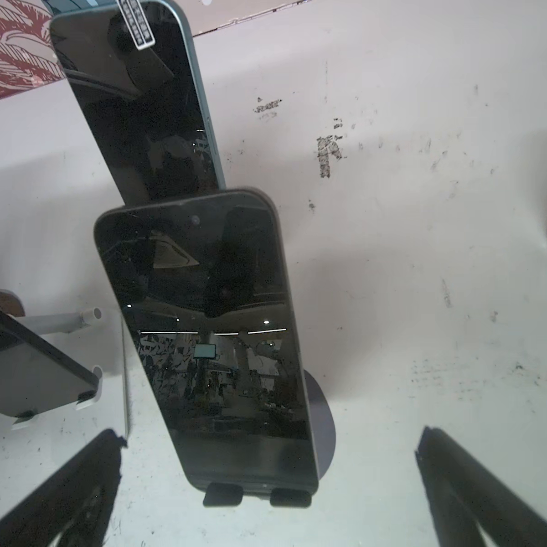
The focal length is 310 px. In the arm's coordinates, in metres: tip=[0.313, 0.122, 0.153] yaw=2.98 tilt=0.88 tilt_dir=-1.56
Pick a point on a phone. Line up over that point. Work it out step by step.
Phone: at (211, 340)
Going straight down, the gripper lands at: (292, 431)
Offset right in the picture ≈ -0.028 m
Offset up in the picture ≈ 0.034 m
Picture right, in the arm's axes = (cos(yaw), sin(yaw)) = (cos(2.98), sin(2.98)) = (-0.987, 0.161)
Picture up, in the arm's axes = (-sin(yaw), cos(yaw)) = (-0.161, -0.987)
Move = offset right × picture right + offset up × picture up = -0.028 × (-0.987, 0.161) + 0.034 × (-0.161, -0.987) = (0.022, -0.038) m
Goal = tip + move = (0.313, 0.122) + (0.022, -0.038) = (0.335, 0.084) m
Length of the move = √(0.022² + (-0.038)²) = 0.044 m
Already lined up (within 0.02 m)? 0.044 ≥ 0.02, so no
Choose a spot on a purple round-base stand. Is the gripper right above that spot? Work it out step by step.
Purple round-base stand: at (327, 427)
Going straight down, the gripper lands at: (292, 431)
Offset right in the picture ≈ 0.013 m
Offset up in the picture ≈ -0.004 m
Picture right, in the arm's axes = (cos(yaw), sin(yaw)) = (cos(2.98), sin(2.98)) = (-0.987, 0.161)
Picture up, in the arm's axes = (-sin(yaw), cos(yaw)) = (-0.161, -0.987)
Move = offset right × picture right + offset up × picture up = 0.013 × (-0.987, 0.161) + (-0.004) × (-0.161, -0.987) = (-0.012, 0.006) m
Goal = tip + move = (0.313, 0.122) + (-0.012, 0.006) = (0.301, 0.128) m
Length of the move = √((-0.012)² + 0.006²) = 0.013 m
Lined up (within 0.02 m)? 0.013 < 0.02, so yes
